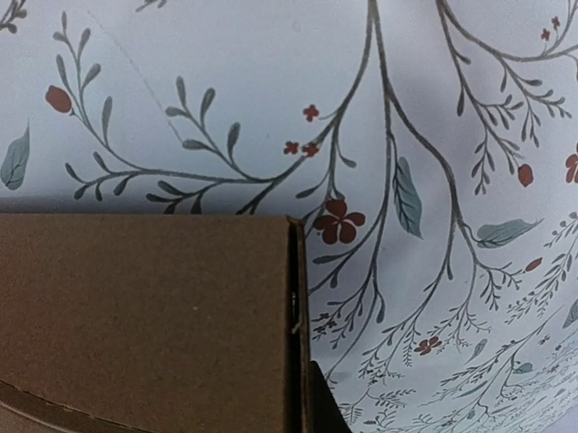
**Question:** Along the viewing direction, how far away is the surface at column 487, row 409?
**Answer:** 200 mm.

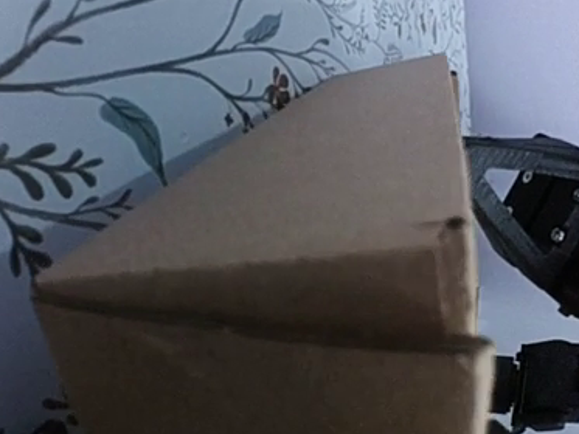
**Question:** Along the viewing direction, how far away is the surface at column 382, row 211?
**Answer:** 68 mm.

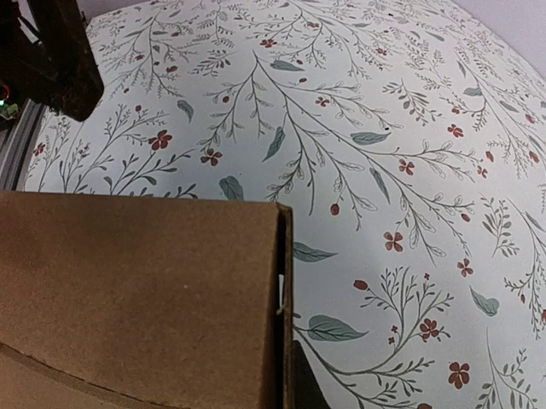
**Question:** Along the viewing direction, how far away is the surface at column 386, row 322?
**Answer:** 143 mm.

